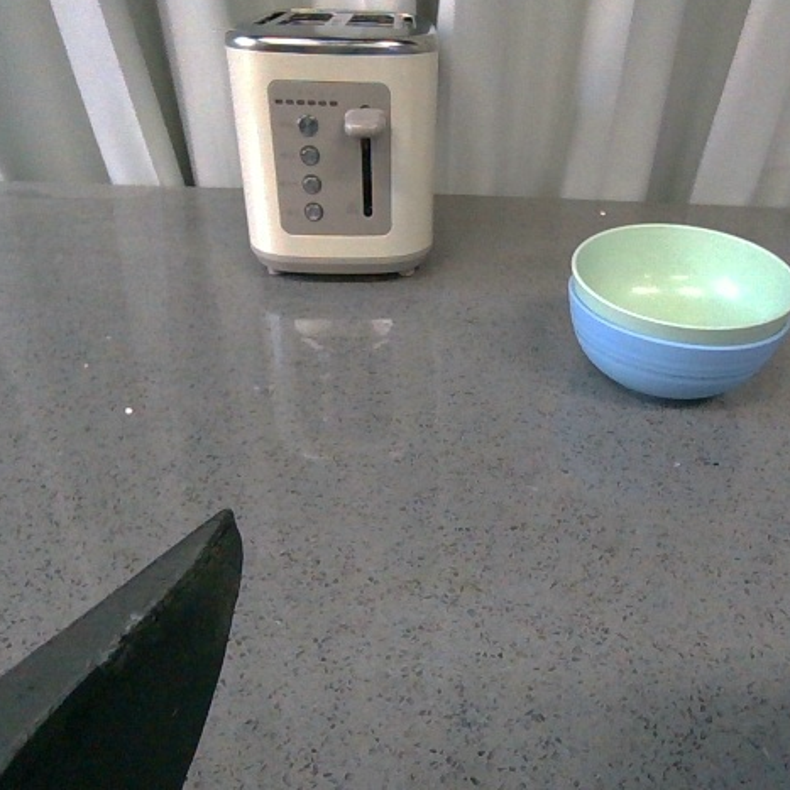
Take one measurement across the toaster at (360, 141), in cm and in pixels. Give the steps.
Actual size ~ 14.3 cm
Edges: (239, 141), (433, 141)
Size in pixels = 433 - 239 = 194 px
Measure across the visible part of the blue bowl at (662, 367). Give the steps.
Actual size ~ 11.2 cm
Edges: (574, 331), (764, 365)
Size in pixels = sqrt((764 - 574)**2 + (365 - 331)**2) = 193 px
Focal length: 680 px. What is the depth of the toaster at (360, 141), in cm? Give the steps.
Depth = focal length * actual size / size in pixels = 680 * 14.3 / 194 = 50.1 cm
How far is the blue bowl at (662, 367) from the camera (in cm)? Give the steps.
Depth = focal length * actual size / size in pixels = 680 * 11.2 / 193 = 39.5 cm
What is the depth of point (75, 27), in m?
0.666
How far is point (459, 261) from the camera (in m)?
0.602
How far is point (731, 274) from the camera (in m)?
0.458
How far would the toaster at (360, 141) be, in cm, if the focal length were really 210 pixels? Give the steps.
Depth = focal length * actual size / size in pixels = 210 * 14.3 / 194 = 15.5 cm
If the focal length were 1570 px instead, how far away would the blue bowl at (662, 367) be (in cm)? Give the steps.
Depth = focal length * actual size / size in pixels = 1570 * 11.2 / 193 = 91.1 cm
